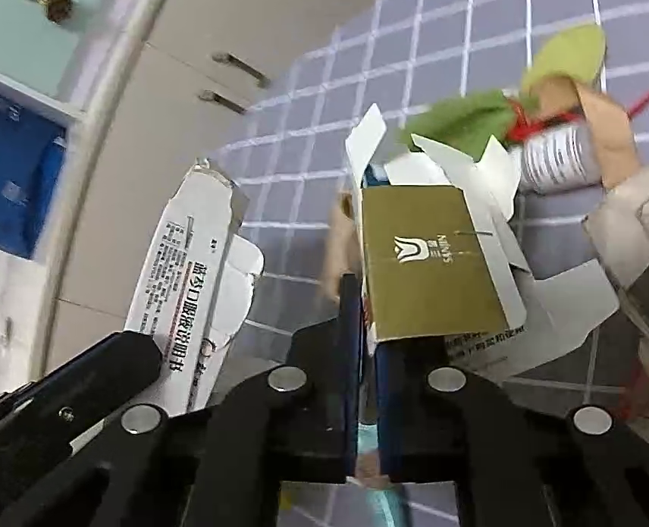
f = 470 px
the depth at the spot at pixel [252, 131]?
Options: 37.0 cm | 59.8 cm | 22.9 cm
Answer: 37.0 cm
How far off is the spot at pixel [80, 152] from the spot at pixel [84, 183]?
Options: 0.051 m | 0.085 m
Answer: 0.051 m
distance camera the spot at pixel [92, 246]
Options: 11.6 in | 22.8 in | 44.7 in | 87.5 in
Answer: 22.8 in
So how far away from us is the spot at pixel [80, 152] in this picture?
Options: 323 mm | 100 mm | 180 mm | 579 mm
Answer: 579 mm
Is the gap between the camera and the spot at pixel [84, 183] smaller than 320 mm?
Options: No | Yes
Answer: No
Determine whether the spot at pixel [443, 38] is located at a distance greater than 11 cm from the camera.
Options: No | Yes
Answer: Yes
